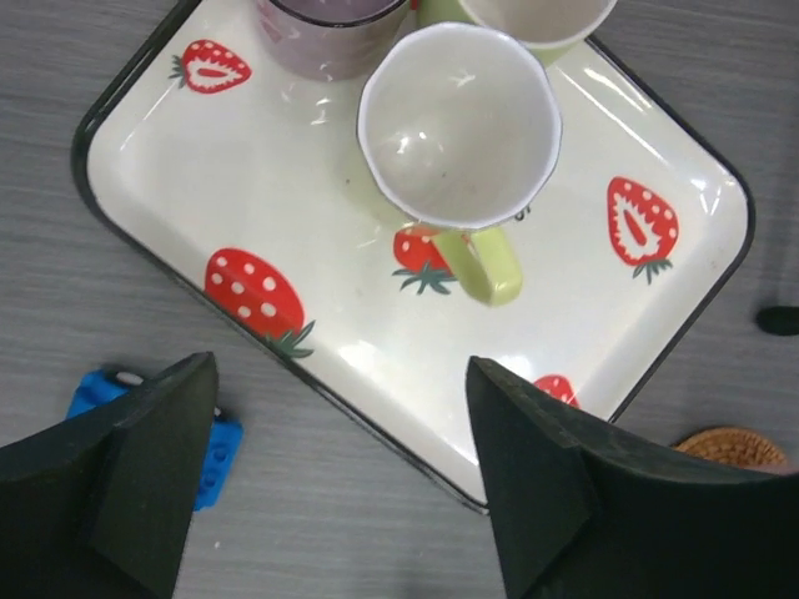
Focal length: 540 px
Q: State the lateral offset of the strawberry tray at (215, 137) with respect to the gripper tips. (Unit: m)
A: Just about 0.075 m to the left.
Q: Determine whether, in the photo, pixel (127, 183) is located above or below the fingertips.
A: In the photo, pixel (127, 183) is above the fingertips.
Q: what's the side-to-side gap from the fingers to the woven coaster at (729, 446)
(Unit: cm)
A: Maybe 25.5 cm to the right.
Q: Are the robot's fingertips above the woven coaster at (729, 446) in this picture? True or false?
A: True.
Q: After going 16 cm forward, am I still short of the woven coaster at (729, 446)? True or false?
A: False
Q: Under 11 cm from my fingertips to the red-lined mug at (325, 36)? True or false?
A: False
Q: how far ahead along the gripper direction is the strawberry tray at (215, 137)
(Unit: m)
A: Approx. 0.193 m.
